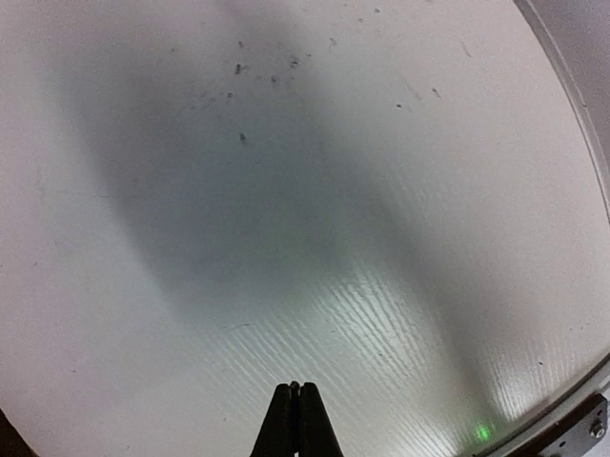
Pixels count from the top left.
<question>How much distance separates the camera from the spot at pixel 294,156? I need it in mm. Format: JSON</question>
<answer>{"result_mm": 148}</answer>
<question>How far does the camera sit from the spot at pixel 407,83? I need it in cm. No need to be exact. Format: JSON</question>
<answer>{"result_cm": 14}</answer>
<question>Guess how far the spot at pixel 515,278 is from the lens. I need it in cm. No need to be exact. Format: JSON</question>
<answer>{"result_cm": 16}</answer>
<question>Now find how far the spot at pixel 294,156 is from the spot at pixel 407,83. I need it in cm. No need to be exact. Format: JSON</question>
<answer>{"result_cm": 6}</answer>
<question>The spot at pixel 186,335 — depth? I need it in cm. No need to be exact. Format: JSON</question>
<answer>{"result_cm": 17}</answer>
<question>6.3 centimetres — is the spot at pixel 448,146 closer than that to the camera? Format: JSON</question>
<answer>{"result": false}</answer>
